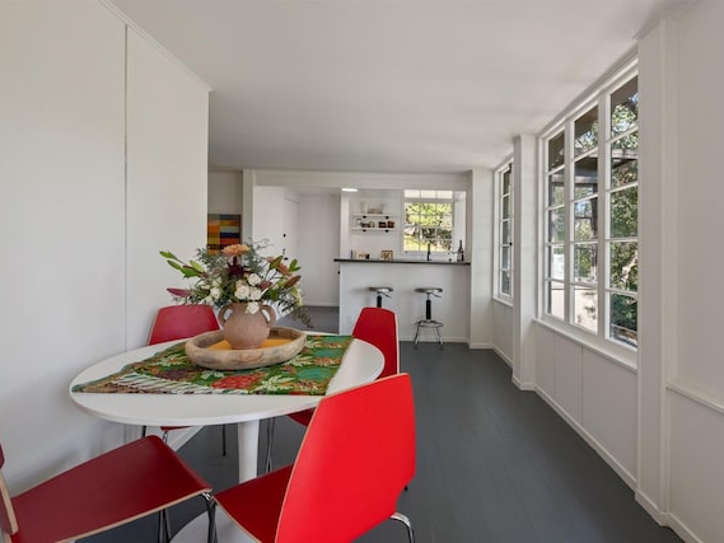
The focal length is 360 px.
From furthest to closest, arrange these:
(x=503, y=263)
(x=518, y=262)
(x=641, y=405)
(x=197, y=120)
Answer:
(x=503, y=263) → (x=518, y=262) → (x=197, y=120) → (x=641, y=405)

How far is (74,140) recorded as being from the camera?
63.8 inches

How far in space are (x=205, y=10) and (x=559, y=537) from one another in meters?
2.88

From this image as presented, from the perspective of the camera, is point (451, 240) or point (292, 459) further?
point (451, 240)

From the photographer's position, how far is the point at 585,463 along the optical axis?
2.02 m

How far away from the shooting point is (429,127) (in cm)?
321

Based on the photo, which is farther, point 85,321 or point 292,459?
point 292,459

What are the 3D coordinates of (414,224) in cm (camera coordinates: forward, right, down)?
(641, 95, -85)

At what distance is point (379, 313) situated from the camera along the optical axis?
210 cm

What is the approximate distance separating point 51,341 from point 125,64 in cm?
140

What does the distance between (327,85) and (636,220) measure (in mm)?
2098

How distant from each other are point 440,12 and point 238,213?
4397 mm

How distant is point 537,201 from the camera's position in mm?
3194

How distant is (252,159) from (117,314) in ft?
10.6

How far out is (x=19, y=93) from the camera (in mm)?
1398

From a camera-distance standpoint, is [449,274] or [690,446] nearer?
[690,446]

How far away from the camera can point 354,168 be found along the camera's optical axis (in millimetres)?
4914

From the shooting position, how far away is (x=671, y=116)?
1566mm

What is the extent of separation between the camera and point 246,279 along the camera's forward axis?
1.43 metres

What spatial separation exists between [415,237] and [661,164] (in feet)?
16.0

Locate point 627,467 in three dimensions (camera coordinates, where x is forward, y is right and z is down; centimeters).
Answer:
(185, 143, 105)

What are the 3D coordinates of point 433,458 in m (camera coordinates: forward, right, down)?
(2.11, 0.43, 1.11)

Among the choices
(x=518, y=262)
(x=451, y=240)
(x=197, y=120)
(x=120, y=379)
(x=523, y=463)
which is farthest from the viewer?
(x=451, y=240)
